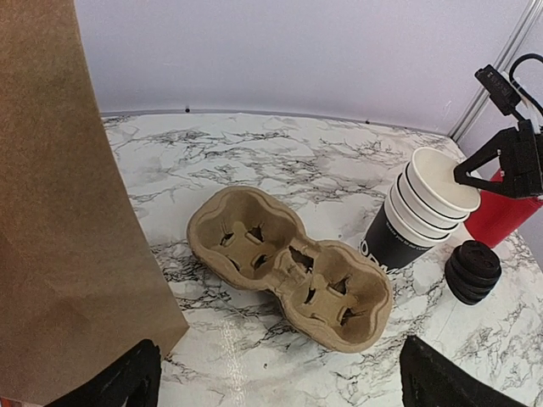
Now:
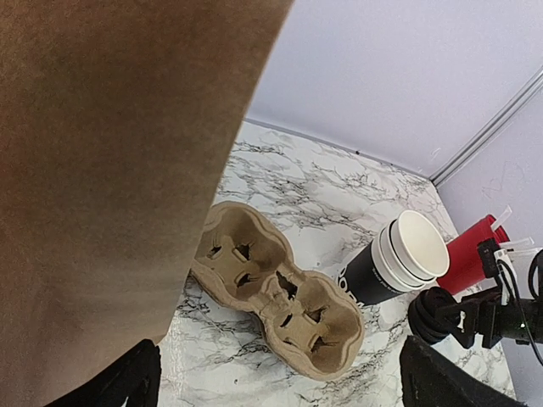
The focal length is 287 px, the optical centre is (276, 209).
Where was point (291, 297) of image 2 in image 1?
[308, 270]
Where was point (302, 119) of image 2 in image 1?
[302, 99]
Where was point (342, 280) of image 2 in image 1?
[363, 245]
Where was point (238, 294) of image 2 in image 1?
[256, 276]
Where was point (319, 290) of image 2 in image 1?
[338, 259]
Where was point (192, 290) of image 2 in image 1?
[211, 280]
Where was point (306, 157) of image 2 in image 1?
[313, 135]
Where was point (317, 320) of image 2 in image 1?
[343, 292]
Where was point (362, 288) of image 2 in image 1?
[387, 252]
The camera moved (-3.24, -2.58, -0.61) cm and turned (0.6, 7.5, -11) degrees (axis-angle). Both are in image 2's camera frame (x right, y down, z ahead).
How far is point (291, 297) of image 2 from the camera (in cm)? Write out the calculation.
Match in image 1: (308, 270)
Lens distortion: small
Without the rotation = (308, 270) rotated by (-0.6, -7.5, 11) degrees = (258, 274)
Shift in x = 258 - 291 = -33 px
Pixels from centre = 258 - 276 = -18 px
Depth = (focal length * move right - pixels from centre * move ahead) / shift = (287 * (-3.24) - (-18) * (-0.61)) / (-33) = (-929.88 - 10.98) / (-33) = -940.86 / (-33) = 28.5 cm
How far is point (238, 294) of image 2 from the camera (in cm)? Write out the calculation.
Match in image 1: (256, 276)
Lens distortion: small
Without the rotation = (256, 276) rotated by (-0.6, -7.5, 11) degrees = (205, 272)
Shift in x = 205 - 238 = -33 px
Pixels from centre = 205 - 276 = -71 px
Depth = (focal length * move right - pixels from centre * move ahead) / shift = (287 * (-3.24) - (-71) * (-0.61)) / (-33) = (-929.88 - 43.31) / (-33) = -973.19 / (-33) = 29.5 cm
